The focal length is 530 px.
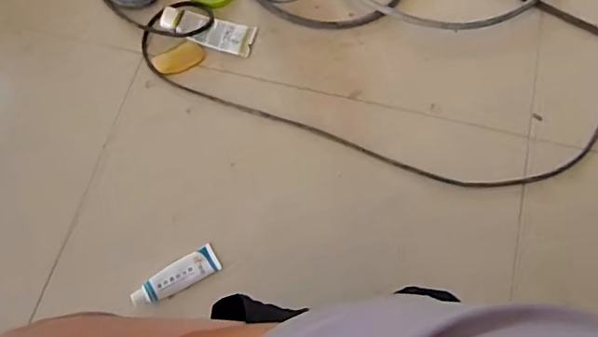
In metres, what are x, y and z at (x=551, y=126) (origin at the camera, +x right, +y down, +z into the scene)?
(0.498, -0.083, 1.047)

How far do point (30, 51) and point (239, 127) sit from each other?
18.86 inches

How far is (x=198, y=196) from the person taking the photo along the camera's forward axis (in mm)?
1006

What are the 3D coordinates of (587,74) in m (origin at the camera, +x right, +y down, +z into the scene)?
(0.585, -0.190, 1.081)

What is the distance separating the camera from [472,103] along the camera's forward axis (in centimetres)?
106.0

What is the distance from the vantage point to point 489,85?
1074 millimetres

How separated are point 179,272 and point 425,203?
450 millimetres

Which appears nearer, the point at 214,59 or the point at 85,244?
the point at 85,244

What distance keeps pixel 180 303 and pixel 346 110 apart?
0.483m

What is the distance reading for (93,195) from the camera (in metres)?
0.984

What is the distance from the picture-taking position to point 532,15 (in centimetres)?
113.1

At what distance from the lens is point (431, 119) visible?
1.042 meters

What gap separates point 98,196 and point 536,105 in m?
0.868

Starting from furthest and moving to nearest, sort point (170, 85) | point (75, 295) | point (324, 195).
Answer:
point (170, 85) → point (324, 195) → point (75, 295)

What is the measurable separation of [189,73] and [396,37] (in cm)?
43.6

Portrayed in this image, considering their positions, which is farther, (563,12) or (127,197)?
(563,12)

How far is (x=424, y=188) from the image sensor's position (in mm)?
970

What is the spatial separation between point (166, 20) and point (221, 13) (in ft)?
0.382

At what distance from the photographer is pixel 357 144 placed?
101.8 cm

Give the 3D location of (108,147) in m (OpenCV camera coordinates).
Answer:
(-0.371, -0.041, 1.037)

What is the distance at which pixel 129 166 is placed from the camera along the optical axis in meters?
1.015

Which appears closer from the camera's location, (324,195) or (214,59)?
(324,195)

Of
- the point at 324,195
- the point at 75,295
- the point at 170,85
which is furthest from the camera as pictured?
the point at 170,85
